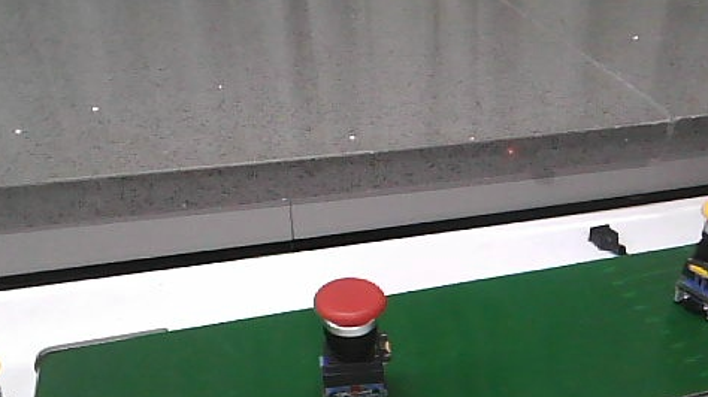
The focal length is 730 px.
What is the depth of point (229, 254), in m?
0.678
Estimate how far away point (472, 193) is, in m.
0.705
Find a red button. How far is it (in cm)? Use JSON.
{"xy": [347, 300], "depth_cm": 37.5}
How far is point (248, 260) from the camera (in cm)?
67.2
